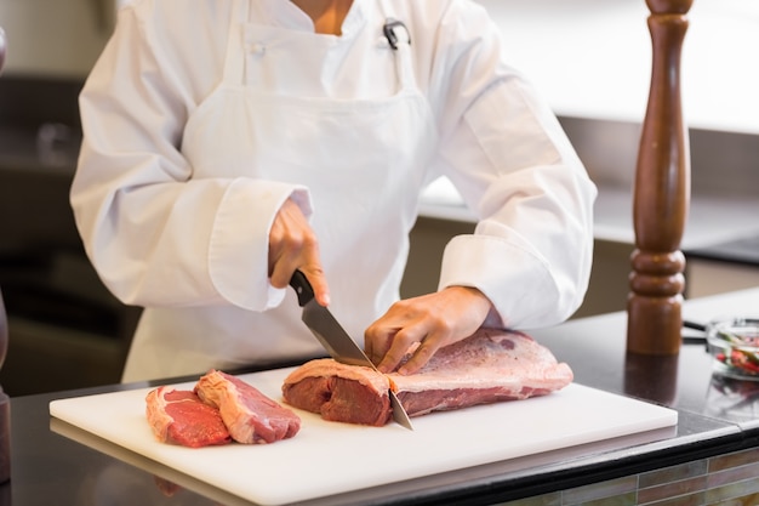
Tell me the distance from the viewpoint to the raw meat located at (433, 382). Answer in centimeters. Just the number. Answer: 221.9
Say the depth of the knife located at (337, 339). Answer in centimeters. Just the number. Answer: 230.3
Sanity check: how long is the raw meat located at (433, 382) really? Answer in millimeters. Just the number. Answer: 344
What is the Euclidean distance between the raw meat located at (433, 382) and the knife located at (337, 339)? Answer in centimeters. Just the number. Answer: 15.1
